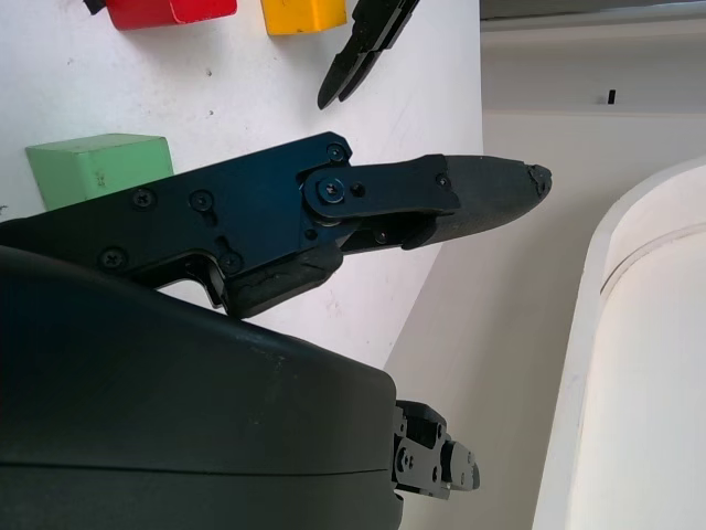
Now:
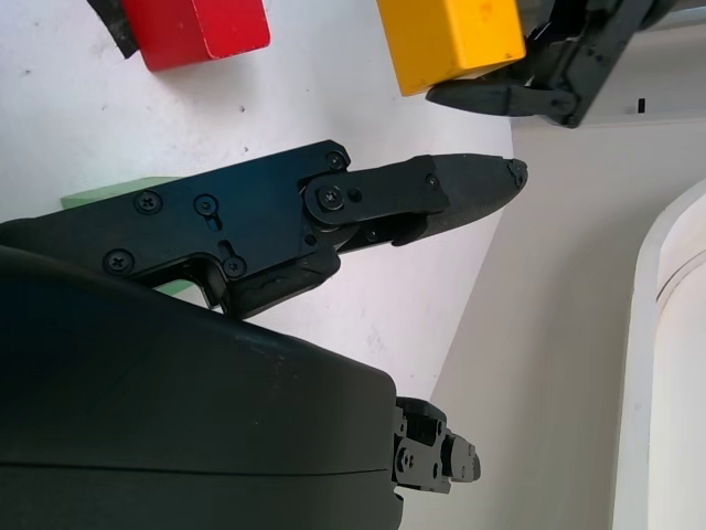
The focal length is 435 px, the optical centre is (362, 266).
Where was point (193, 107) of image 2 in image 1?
[159, 68]
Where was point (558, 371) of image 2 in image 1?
[509, 346]
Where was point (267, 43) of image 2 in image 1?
[234, 11]
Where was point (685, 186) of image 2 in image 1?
[642, 178]
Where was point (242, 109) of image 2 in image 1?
[209, 73]
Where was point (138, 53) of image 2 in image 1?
[105, 10]
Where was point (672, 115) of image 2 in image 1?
[638, 108]
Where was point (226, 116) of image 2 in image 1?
[192, 79]
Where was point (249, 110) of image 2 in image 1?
[216, 75]
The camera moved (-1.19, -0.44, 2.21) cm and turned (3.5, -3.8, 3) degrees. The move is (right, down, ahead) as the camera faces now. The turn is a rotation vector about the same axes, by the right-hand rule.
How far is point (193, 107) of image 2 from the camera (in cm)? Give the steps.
Match in image 1: (159, 68)
Lens distortion: small
With the camera's turn undone = (159, 68) rotated by (-3.5, 3.8, -3) degrees = (189, 114)
Shift in y = 114 - 107 = 7 px, too small to triangulate
Depth ≈ 25.8 cm
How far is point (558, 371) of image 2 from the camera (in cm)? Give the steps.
Match in image 1: (509, 346)
Lens distortion: small
With the camera's turn undone = (509, 346) rotated by (-3.5, 3.8, -3) degrees = (549, 367)
Shift in x = 549 - 558 = -9 px, too small to triangulate
Depth ≈ 94.3 cm
